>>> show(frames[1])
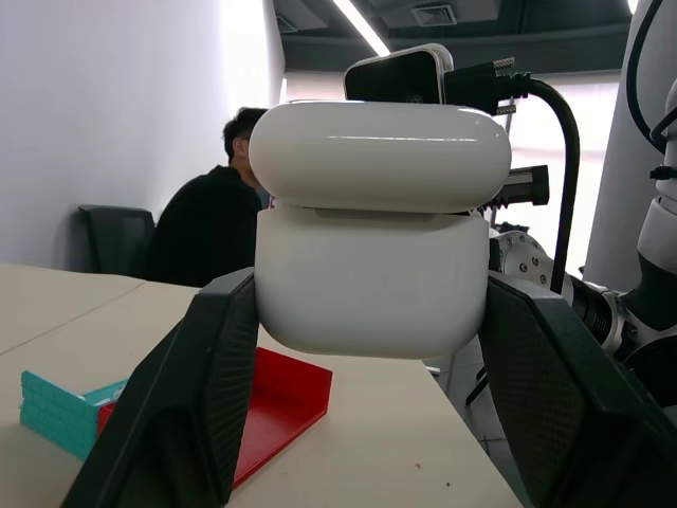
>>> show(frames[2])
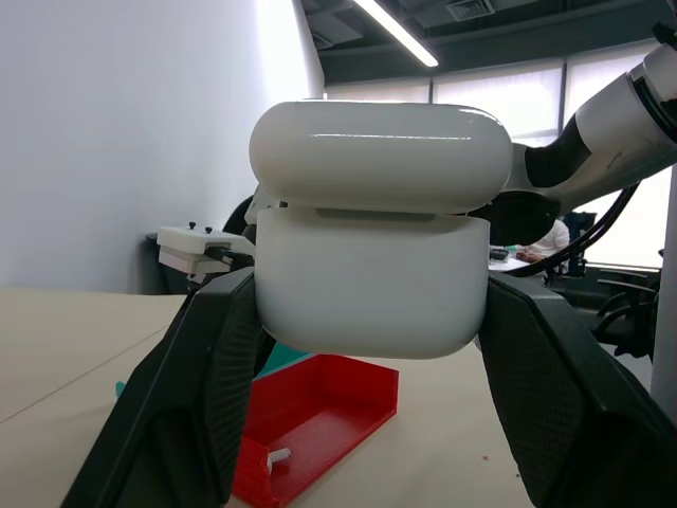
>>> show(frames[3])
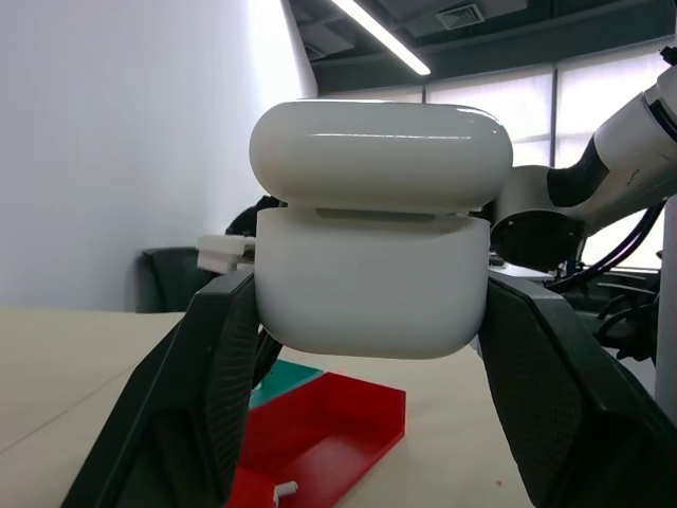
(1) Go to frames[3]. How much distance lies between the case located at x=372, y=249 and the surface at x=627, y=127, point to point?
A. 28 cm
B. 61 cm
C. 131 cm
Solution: A
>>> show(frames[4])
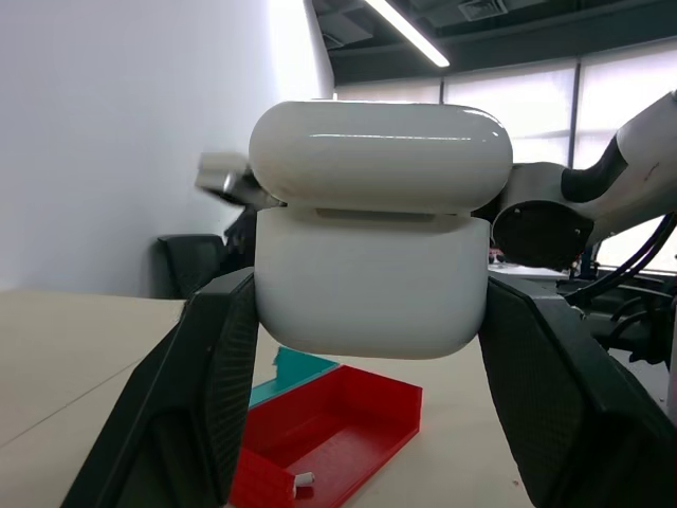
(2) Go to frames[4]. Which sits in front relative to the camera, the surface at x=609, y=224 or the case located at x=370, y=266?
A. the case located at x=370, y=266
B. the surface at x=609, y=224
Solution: A
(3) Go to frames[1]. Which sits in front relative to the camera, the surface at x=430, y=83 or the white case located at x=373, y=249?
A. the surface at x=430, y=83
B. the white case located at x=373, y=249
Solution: B
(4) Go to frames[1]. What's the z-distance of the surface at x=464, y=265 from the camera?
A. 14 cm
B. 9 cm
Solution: B
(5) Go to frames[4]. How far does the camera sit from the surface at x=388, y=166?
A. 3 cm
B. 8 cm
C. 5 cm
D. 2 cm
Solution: B
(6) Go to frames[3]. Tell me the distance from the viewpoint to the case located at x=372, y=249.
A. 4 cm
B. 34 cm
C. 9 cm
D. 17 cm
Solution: C
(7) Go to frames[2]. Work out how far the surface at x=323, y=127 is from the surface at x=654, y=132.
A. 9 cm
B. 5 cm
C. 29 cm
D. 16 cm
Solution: C
